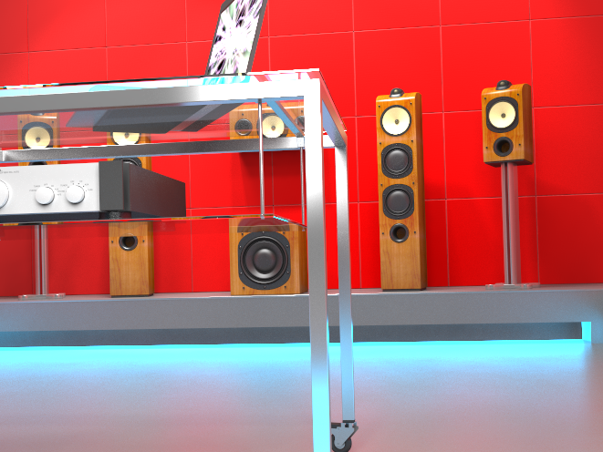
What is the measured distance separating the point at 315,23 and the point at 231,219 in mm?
3740

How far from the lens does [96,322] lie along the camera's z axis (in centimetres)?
404

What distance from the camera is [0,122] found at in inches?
59.9

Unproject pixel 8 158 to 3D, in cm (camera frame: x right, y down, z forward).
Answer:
(-65, -15, 180)

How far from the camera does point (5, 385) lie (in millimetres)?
2847

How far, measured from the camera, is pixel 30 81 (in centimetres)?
498

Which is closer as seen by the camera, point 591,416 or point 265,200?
point 591,416

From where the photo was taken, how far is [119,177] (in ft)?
4.10

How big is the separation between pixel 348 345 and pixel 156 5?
371 centimetres

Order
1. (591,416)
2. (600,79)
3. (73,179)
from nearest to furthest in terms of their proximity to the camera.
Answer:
1. (73,179)
2. (591,416)
3. (600,79)

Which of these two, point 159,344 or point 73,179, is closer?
point 73,179

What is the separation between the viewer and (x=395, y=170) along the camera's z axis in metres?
4.15

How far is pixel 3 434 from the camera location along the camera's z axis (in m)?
2.00

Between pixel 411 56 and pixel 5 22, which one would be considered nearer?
pixel 411 56

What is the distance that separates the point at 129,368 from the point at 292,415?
1.28m

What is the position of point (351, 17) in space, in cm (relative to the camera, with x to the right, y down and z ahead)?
(29, -121, 474)

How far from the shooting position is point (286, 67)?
4.78m

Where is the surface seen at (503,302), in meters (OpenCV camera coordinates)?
(0.95, 0.36, 3.79)

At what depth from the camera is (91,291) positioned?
16.0 feet

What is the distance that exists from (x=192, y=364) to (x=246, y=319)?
64cm

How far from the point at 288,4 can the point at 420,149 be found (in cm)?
128

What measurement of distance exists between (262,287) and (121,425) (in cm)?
207

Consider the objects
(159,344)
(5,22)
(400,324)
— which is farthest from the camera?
(5,22)
